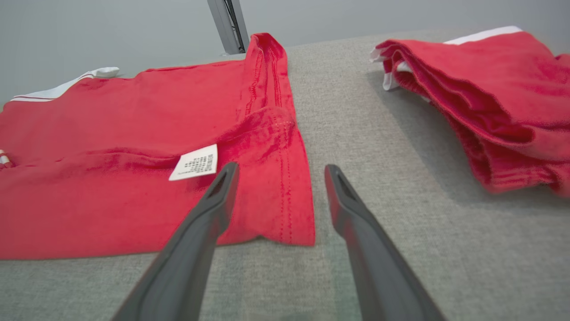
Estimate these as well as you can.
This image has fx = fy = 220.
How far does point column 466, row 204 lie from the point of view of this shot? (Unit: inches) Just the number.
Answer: 4.7
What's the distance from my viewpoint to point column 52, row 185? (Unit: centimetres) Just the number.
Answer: 16.7
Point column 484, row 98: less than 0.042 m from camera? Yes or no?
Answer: no
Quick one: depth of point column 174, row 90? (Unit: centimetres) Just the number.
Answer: 24.5
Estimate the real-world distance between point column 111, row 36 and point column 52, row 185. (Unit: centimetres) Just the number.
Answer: 56.9
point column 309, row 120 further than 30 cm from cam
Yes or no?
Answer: no
